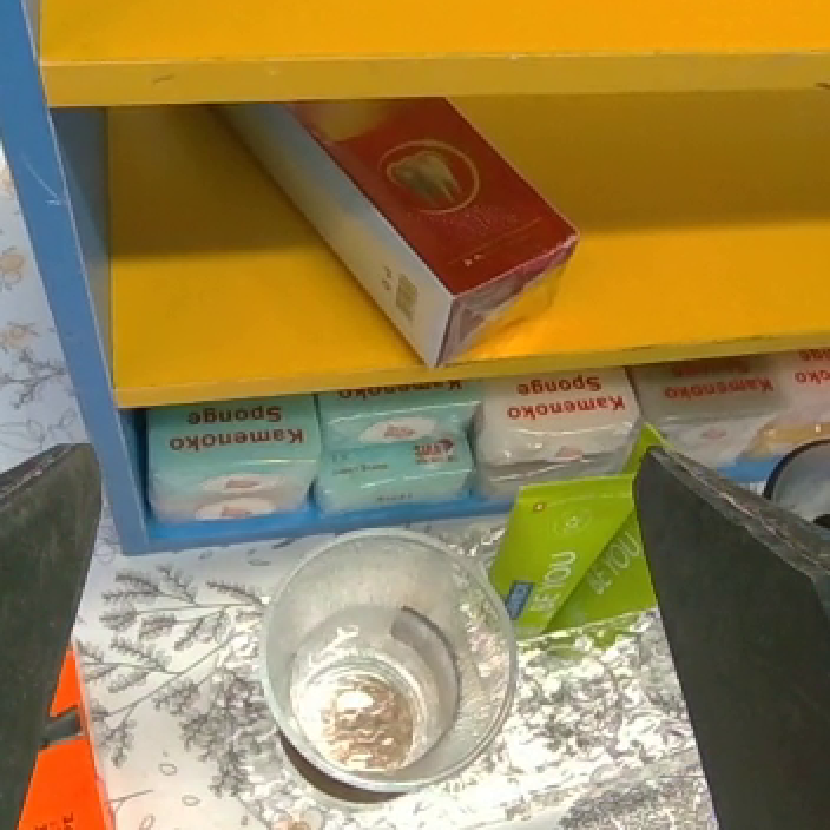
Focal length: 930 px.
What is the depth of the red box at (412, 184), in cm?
32.6
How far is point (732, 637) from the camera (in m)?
0.112
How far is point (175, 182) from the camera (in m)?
0.351
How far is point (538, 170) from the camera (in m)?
0.377
